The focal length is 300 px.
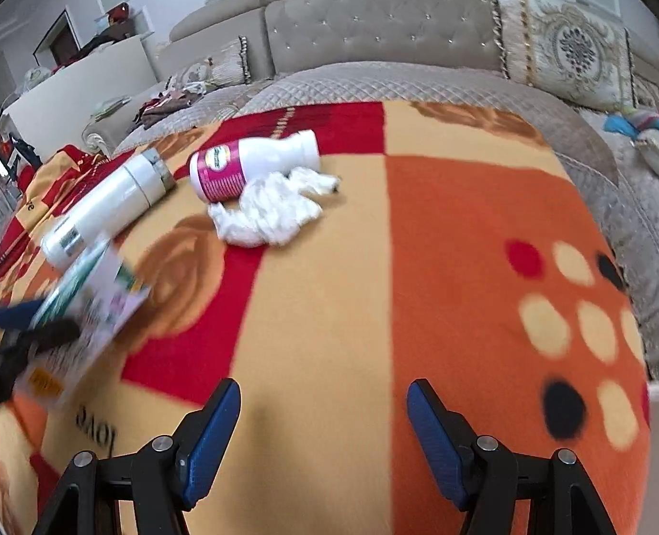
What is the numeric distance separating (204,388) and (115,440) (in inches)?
2.94

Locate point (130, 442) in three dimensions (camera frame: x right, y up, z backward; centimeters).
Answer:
(-11.4, -9.6, -11.8)

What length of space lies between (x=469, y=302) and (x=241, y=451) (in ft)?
0.448

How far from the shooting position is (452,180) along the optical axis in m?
0.218

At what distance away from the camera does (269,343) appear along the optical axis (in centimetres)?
14.9

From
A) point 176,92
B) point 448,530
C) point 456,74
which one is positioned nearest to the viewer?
point 448,530

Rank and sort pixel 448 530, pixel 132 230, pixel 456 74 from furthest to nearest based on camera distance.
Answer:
pixel 456 74 > pixel 132 230 > pixel 448 530

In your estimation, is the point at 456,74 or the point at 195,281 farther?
the point at 456,74

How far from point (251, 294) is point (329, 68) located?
48.90 inches

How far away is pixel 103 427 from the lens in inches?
4.94

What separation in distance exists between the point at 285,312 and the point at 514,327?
124 mm

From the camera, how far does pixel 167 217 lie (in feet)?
0.863

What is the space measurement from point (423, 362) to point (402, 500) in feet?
0.209

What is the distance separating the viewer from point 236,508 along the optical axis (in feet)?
0.305

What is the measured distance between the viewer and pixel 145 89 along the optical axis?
5.008 feet

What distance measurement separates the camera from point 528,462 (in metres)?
0.059

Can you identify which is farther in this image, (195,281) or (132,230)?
(132,230)

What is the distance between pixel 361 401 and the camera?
0.121 m

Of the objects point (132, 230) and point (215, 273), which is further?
point (132, 230)

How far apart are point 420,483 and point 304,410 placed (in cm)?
6.2

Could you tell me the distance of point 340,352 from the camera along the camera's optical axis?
13.9 cm

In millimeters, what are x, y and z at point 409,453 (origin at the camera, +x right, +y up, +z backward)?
(34, -76, -101)

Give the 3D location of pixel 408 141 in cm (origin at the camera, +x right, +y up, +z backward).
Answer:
(7.9, 13.0, -27.4)
